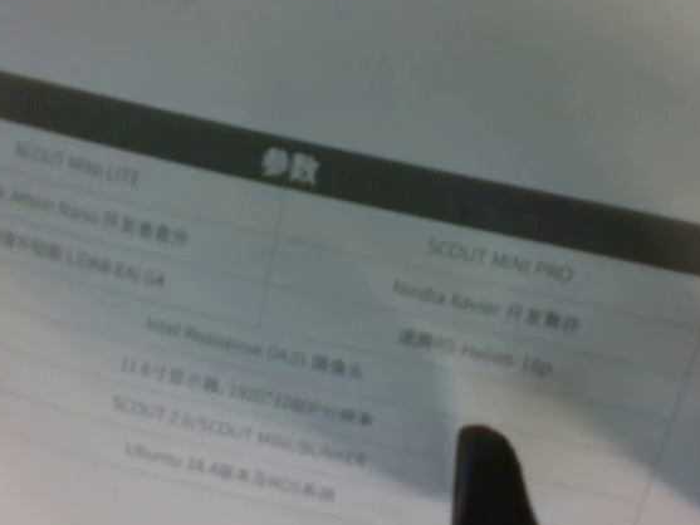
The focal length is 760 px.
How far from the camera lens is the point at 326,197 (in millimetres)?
137

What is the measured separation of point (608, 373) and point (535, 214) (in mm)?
30

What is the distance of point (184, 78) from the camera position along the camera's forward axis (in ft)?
0.455

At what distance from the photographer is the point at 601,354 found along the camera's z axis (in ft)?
0.434

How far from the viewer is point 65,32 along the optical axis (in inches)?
5.59

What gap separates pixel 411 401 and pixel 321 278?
1.12 inches

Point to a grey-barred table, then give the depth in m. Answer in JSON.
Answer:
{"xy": [307, 168], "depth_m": 0.137}

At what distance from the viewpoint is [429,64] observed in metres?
0.129

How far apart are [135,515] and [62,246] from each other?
0.190ft

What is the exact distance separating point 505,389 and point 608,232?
0.033 m

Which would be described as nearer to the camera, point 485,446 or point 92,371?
point 485,446

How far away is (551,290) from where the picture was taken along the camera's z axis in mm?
132

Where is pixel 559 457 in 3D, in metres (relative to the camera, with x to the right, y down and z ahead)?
(0.037, 0.035, 0.137)

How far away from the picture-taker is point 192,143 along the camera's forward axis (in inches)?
5.54

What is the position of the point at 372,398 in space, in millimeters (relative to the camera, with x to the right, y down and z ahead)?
(4, 26, 143)

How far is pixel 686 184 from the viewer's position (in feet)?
0.408
